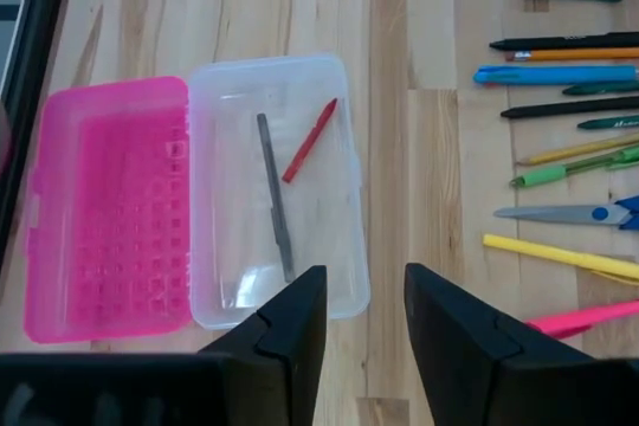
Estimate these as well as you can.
- Can the camera see the grey pen right now?
- Yes.
